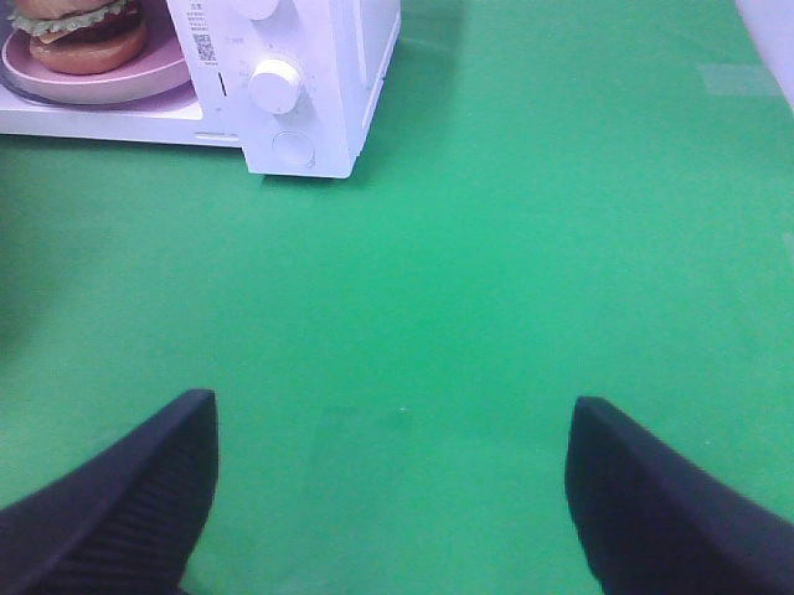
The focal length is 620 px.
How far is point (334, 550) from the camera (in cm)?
34.4
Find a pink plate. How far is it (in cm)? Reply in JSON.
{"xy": [158, 71], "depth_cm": 52.1}
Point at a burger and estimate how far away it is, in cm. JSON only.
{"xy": [78, 36], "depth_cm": 52.5}
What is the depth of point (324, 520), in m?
0.354
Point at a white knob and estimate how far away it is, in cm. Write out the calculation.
Position in the image: (274, 86)
Edges: (264, 109), (287, 62)
Apparent size = sqrt((287 - 264)^2 + (109 - 62)^2) = 52 px
Real size: about 3.8 cm
Distance from the camera = focal length * real size / apparent size = 620 * 3.8 / 52 = 45.3 cm
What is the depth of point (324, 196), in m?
0.532
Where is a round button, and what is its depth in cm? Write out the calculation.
Position in the image: (293, 148)
Edges: (273, 149), (314, 149)
Apparent size = 314 - 273 = 41 px
Real size: about 3.4 cm
Distance from the camera = focal length * real size / apparent size = 620 * 3.4 / 41 = 51.4 cm
